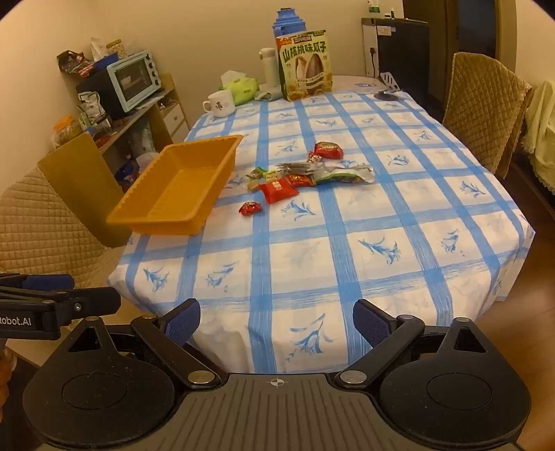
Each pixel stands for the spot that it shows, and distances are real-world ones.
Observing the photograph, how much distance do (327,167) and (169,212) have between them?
33.0 cm

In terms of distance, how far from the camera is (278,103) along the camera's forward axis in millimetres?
823

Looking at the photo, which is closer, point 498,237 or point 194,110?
point 498,237

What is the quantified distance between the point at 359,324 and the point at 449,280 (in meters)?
0.26

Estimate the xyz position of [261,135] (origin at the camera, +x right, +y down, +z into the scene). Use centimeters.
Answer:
(-4.3, -28.1, 66.0)

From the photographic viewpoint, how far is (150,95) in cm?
129.4

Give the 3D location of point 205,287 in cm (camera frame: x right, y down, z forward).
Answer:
(-10.4, 6.9, 36.4)

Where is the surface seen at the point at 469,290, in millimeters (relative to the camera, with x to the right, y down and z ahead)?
(263, 70, 279)

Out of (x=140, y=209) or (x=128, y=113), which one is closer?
(x=140, y=209)

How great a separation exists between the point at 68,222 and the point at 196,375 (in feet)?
3.69

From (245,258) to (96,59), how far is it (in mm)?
1591

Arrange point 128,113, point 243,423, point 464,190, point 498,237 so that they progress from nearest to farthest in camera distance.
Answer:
point 243,423 → point 498,237 → point 464,190 → point 128,113

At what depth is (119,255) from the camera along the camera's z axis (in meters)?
0.95

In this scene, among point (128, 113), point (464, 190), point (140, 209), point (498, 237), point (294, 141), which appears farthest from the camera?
point (128, 113)

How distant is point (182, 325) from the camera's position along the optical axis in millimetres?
104

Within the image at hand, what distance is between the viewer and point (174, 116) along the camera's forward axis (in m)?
1.42

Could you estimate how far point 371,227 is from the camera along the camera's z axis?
0.38 metres

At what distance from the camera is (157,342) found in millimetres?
70

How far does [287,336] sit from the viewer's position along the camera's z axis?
0.970 ft

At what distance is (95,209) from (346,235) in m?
1.13

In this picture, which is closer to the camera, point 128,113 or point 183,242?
point 183,242

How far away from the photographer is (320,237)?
390mm

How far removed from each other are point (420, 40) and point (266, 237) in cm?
131.8
